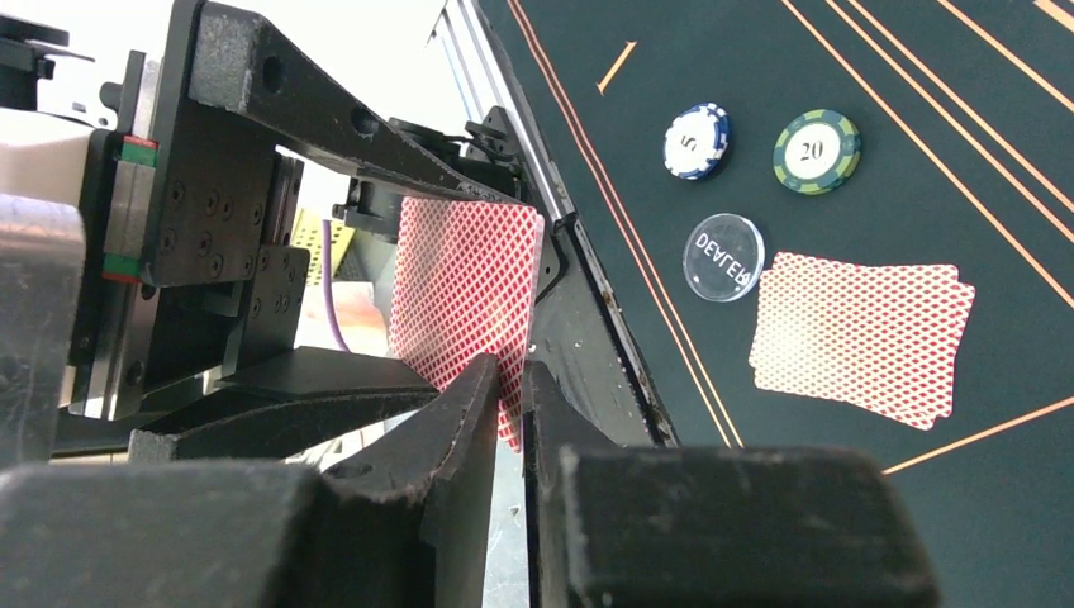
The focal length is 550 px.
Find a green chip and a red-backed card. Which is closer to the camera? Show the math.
Green chip: at (818, 145), depth: about 26.2 cm
Red-backed card: at (467, 256), depth: about 16.9 cm
Compare the depths: 16.9 < 26.2
Answer: red-backed card
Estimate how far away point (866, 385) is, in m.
0.244
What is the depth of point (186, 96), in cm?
11.1
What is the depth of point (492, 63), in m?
0.540
